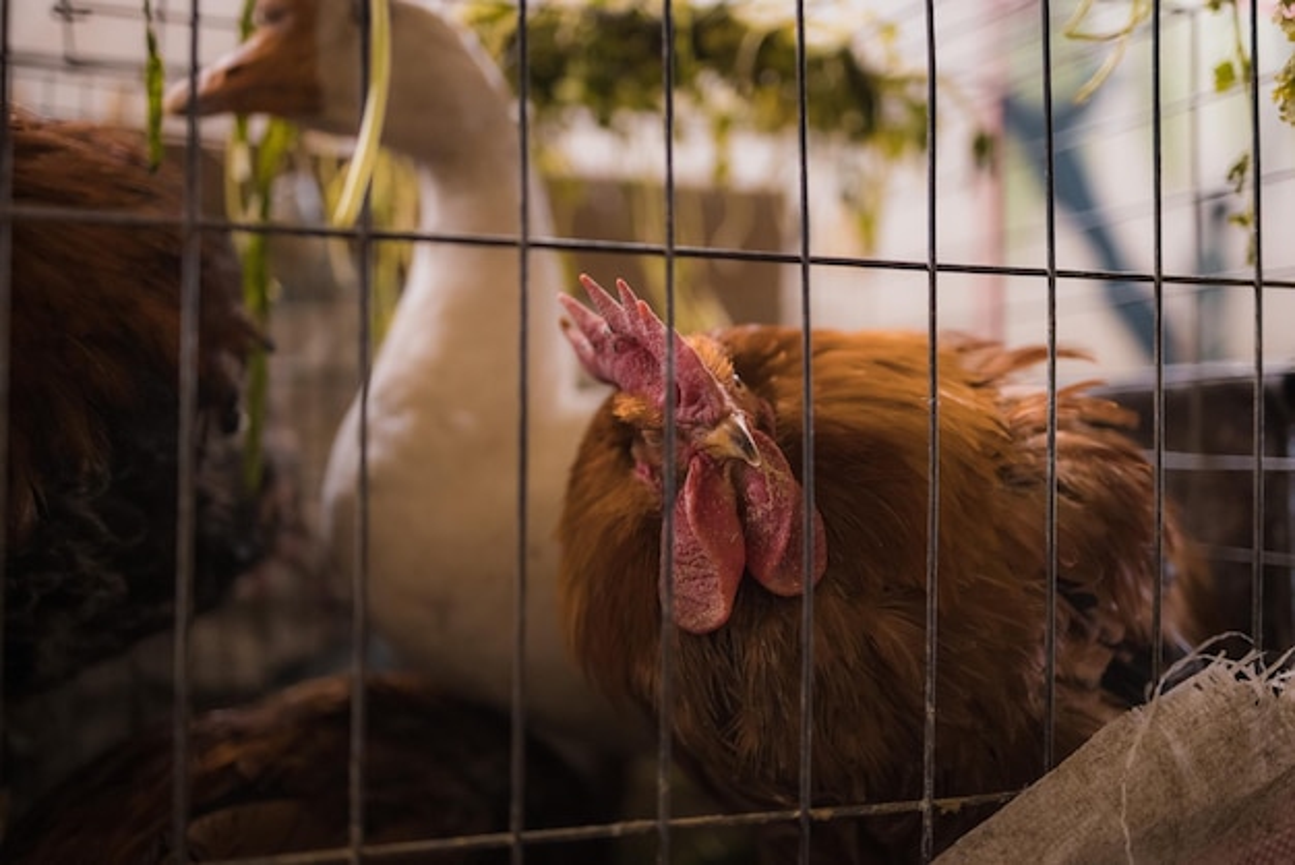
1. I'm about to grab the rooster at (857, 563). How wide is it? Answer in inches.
8.9 in wide.
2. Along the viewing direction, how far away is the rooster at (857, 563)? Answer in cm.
69.5 cm.
